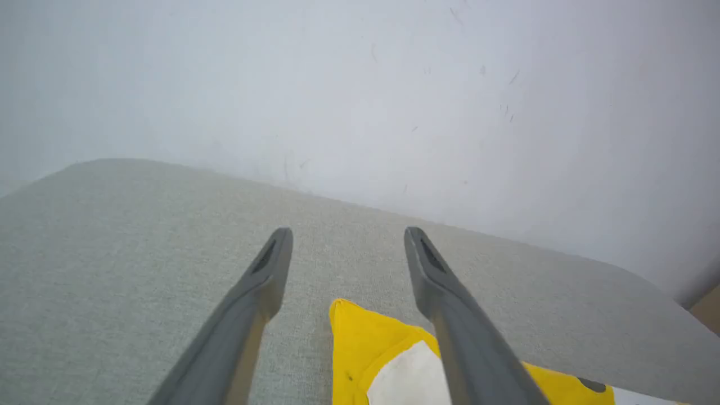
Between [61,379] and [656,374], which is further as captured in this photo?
[656,374]

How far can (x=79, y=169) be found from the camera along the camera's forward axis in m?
0.362

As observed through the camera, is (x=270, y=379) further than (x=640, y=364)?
No

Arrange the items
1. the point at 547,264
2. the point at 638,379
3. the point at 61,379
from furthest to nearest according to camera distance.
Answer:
the point at 547,264
the point at 638,379
the point at 61,379

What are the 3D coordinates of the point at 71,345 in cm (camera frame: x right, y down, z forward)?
(-19.0, 10.0, 17.1)

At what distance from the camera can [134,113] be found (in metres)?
0.520

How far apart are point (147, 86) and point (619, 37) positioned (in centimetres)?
87.2

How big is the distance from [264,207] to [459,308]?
0.336 meters

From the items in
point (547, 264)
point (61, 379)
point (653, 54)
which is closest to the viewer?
point (61, 379)

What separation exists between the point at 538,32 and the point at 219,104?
593 millimetres

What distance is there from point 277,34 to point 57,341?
0.480m

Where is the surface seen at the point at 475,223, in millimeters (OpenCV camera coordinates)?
(278, 69, 660)

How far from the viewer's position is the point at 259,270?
81 mm

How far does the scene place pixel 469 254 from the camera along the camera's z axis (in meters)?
0.382

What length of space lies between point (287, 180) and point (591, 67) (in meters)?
0.635

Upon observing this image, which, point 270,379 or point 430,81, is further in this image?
point 430,81

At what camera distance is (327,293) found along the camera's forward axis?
259mm

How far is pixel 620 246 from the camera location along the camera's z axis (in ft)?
2.329

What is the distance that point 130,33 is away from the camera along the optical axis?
458mm

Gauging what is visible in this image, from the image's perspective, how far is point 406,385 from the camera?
0.613ft

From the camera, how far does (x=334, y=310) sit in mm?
225

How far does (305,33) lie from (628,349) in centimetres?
62.2

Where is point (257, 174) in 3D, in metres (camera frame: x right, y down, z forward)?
(-0.214, -0.043, 0.585)
